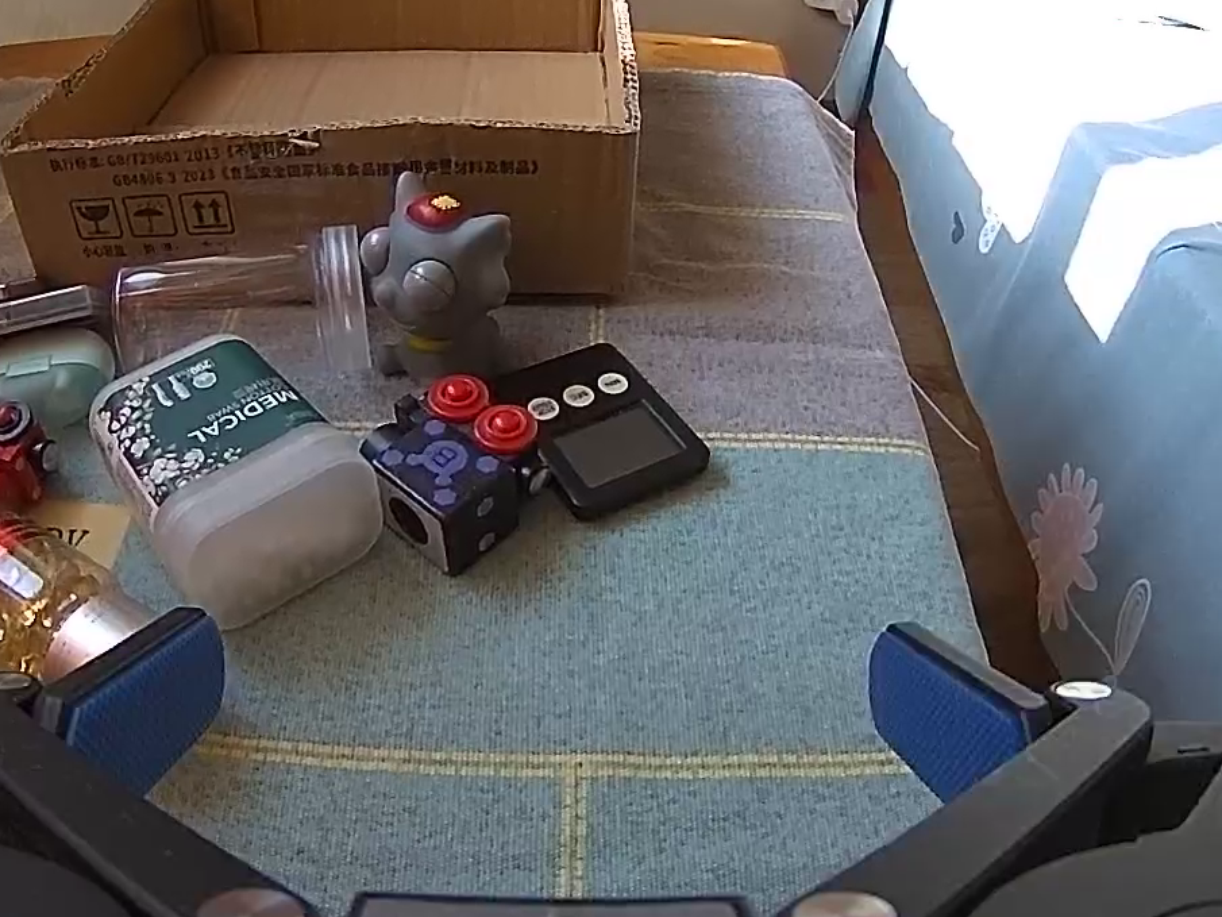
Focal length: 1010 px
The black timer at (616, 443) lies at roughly 341 millimetres from the camera.
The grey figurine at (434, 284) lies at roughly 326 millimetres from the camera.
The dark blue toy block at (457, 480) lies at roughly 299 millimetres from the camera.
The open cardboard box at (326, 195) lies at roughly 371 millimetres from the camera.
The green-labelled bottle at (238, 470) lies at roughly 278 millimetres from the camera.
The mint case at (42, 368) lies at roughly 341 millimetres from the camera.
